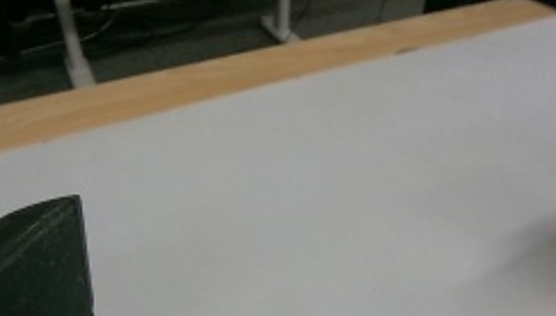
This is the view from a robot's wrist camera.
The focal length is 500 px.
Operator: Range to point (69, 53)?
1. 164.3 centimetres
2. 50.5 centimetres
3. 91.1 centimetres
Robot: 1.
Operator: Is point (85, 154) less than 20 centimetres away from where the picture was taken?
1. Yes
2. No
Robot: 2.
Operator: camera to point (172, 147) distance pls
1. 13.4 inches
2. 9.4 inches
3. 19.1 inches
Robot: 1.
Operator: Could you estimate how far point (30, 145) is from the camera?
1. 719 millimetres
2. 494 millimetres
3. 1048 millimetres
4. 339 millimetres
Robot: 4.
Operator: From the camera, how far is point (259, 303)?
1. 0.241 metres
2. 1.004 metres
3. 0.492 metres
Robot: 1.
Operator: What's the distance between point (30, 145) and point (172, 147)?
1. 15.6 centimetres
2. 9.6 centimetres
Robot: 2.
